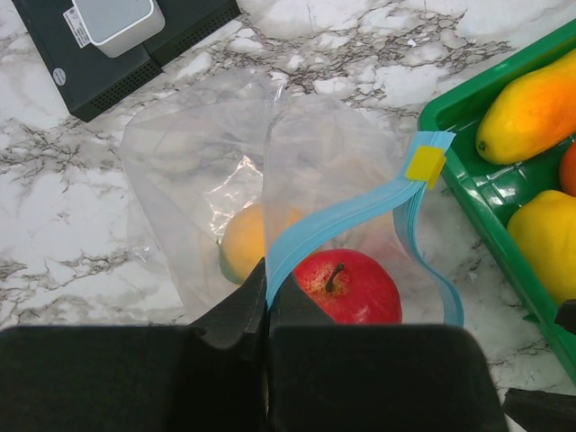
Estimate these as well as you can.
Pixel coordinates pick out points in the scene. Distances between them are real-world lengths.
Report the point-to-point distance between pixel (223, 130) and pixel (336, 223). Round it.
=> Straight line: 10 in.
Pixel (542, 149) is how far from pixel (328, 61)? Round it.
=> Somewhere around 8 in.
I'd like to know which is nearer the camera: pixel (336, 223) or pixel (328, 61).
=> Pixel (336, 223), I think.
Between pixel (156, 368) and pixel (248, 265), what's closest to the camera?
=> It's pixel (156, 368).
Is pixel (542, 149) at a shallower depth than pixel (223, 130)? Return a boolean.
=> true
